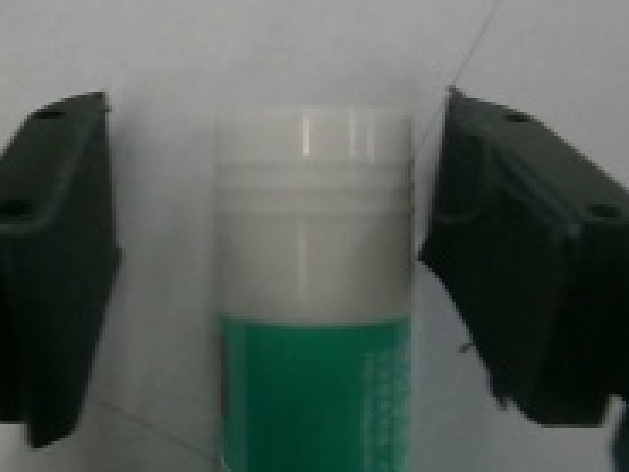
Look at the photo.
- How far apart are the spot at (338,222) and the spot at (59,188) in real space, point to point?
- 3.2 centimeters
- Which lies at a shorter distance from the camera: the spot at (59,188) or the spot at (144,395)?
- the spot at (59,188)
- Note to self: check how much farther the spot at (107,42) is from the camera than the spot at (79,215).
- 2.3 centimeters
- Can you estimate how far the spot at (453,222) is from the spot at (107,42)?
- 5.5 centimeters
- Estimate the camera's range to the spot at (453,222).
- 9.6 centimeters
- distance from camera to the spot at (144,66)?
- 10.6 centimeters
